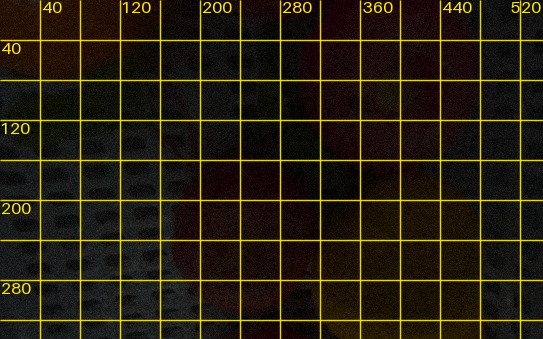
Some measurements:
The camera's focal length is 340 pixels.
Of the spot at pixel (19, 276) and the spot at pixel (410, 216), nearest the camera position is the spot at pixel (410, 216).
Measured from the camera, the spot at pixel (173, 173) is 15.9 cm away.
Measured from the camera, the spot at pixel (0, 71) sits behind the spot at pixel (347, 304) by 5.1 cm.
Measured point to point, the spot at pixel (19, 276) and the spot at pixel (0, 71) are 8.0 cm apart.
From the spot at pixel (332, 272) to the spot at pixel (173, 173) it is 8.4 cm.
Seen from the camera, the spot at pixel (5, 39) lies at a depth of 10.2 cm.
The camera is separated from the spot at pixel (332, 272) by 11.0 cm.
